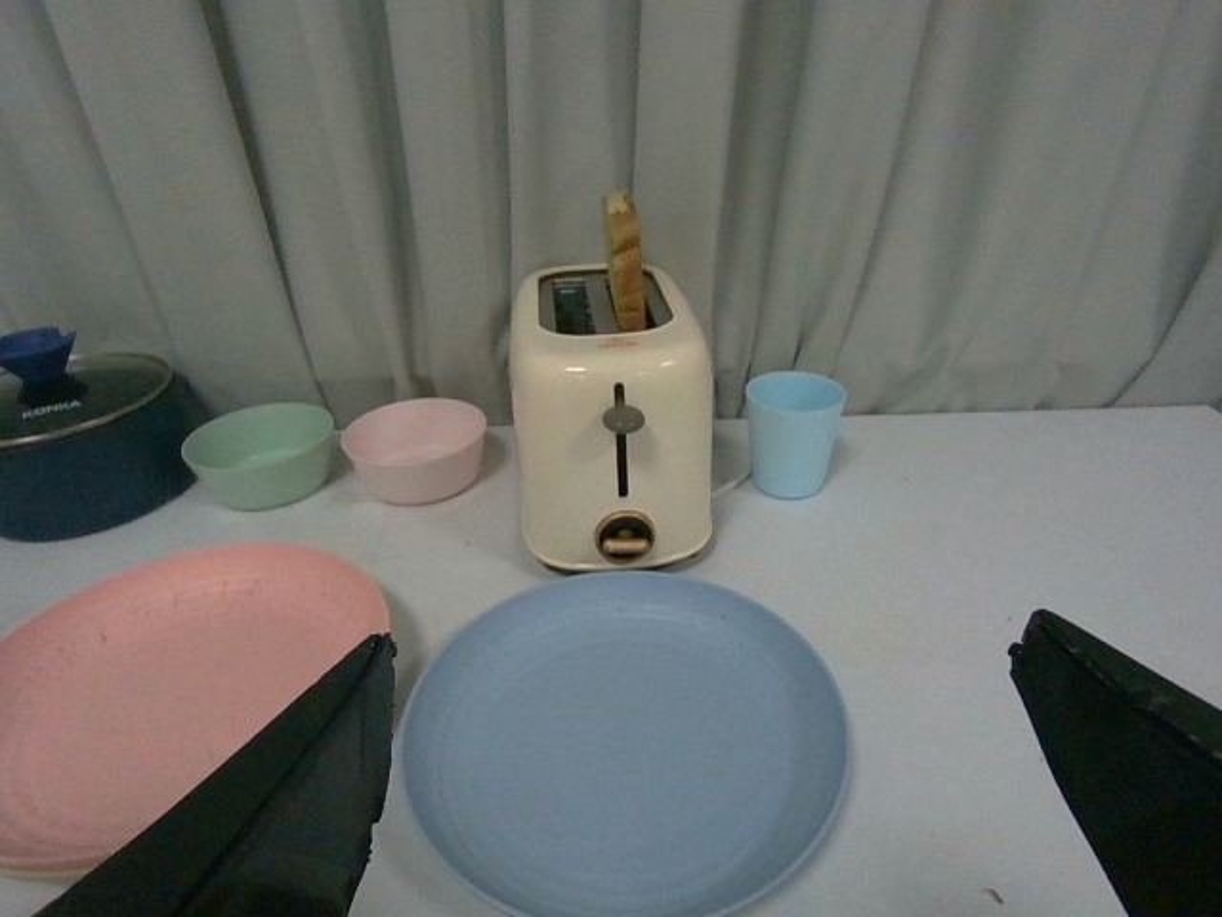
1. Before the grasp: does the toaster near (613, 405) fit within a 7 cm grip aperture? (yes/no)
No.
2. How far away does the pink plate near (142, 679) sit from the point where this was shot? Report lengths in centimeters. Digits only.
44.6
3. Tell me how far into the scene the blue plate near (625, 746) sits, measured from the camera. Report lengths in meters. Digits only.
0.395
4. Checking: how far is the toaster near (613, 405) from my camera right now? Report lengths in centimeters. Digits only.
45.4
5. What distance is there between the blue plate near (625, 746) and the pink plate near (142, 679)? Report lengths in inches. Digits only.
11.4
